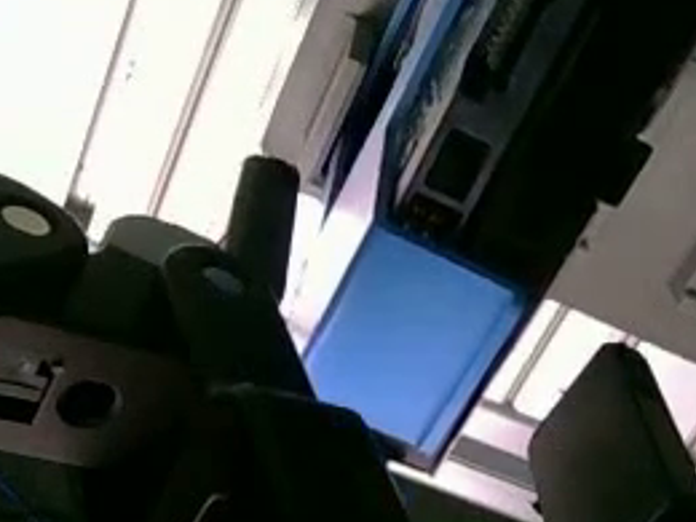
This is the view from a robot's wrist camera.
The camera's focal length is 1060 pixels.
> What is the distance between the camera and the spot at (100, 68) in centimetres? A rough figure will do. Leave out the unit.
29
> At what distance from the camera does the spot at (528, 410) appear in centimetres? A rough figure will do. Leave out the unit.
32
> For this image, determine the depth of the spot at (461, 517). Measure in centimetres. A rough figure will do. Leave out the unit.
134
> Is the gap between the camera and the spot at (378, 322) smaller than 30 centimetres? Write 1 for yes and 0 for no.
1
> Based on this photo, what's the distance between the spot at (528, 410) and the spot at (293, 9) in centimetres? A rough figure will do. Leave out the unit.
14
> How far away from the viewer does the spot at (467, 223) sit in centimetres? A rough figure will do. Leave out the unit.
13
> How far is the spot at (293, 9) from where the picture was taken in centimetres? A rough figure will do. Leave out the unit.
28
